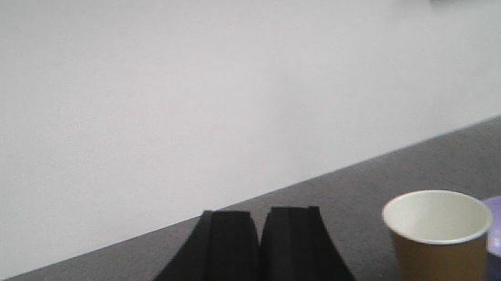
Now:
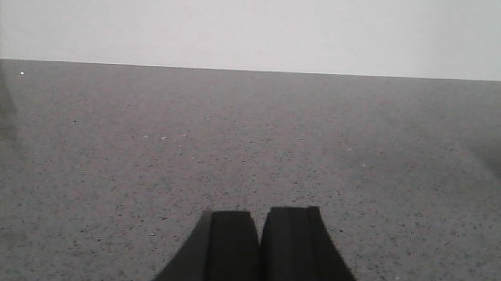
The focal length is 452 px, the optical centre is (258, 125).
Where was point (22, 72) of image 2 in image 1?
out of view
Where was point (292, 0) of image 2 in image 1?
[153, 164]
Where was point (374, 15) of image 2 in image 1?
[229, 151]
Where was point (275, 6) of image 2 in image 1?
[139, 175]
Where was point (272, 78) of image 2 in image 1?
[158, 241]
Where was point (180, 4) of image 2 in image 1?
[46, 206]
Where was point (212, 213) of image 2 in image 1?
on the gripper
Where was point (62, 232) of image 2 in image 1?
out of view
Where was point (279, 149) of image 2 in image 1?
out of view
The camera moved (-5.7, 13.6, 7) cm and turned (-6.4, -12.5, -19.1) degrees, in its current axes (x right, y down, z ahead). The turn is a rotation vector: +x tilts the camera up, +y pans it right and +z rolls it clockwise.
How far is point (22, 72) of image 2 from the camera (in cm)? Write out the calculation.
Match in image 1: out of view, so can't triangulate
Estimated depth ≈ 60.1 cm
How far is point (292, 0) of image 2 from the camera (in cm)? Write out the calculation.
Match in image 1: (153, 164)
Lens distortion: small
With the camera's turn undone = (153, 164) rotated by (6.4, 12.5, 19.1) degrees = (253, 94)
Shift in y = 94 - 0 = 94 px
Pixels from centre = 94 - 125 = -31 px
Depth = (focal length · move down - pixels from centre · move ahead) / shift = (452 · 13.6 - (-31) · 7) / 94 = (6147.2 - (-217)) / 94 = 6364.2 / 94 = 67.7 cm
